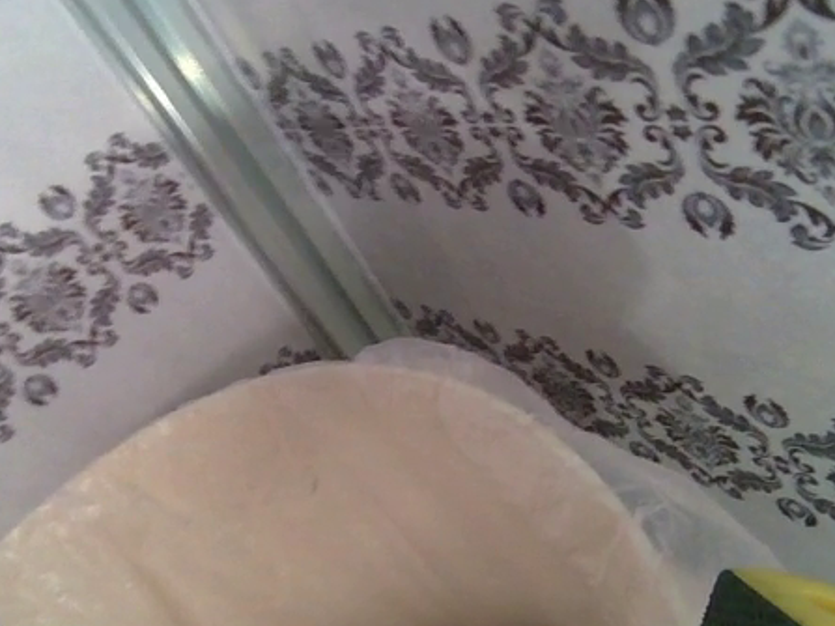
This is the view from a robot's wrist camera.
1. The metal corner post at (197,116): still ahead of the fingertips after they advance 10cm in the direction they face?
Yes
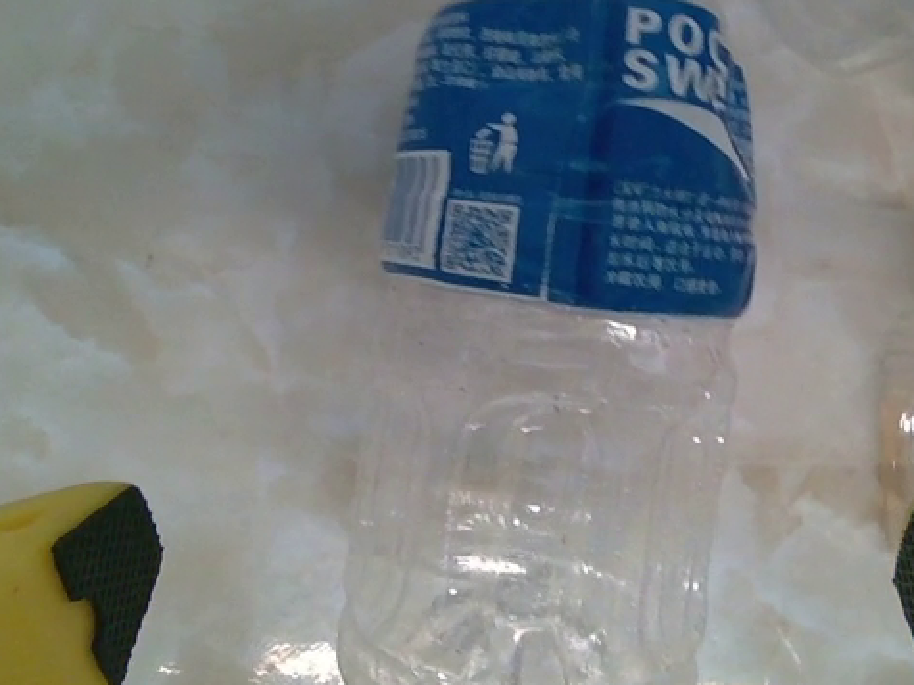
2. The blue-labelled Pocari Sweat bottle at (563,361): still ahead of the fingertips after they advance 3cm in the direction they face?
Yes
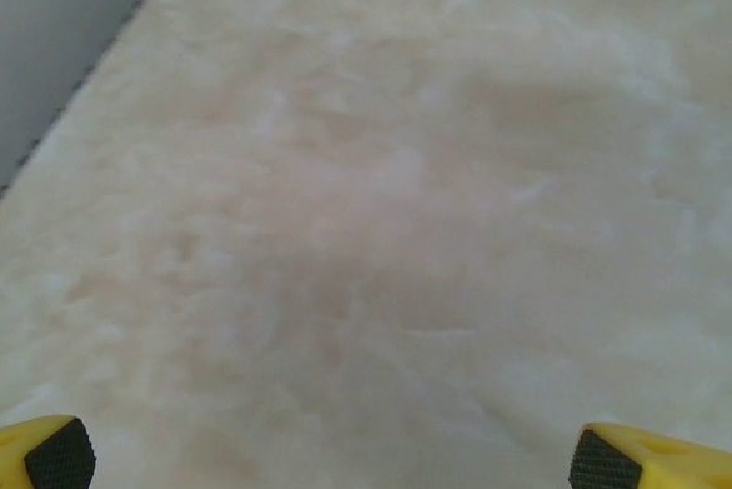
3. The grey strip at (9,99): still ahead of the fingertips after they advance 40cm in the direction they face?
No
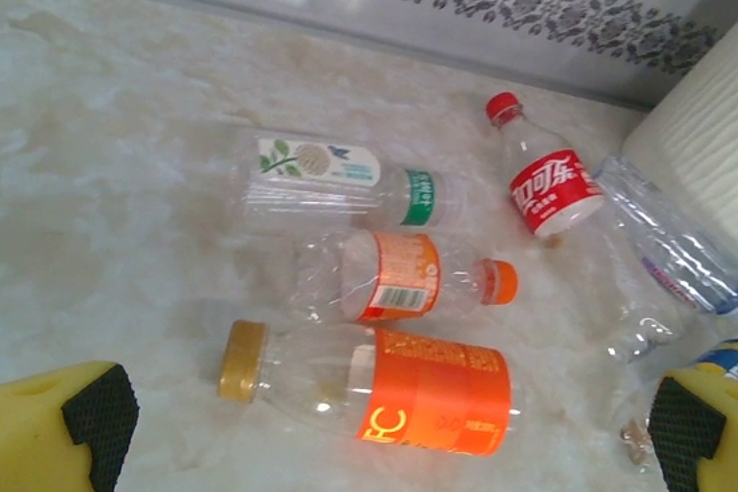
4. The orange label at (409,391): still ahead of the fingertips after they advance 16cm in the direction they face?
No
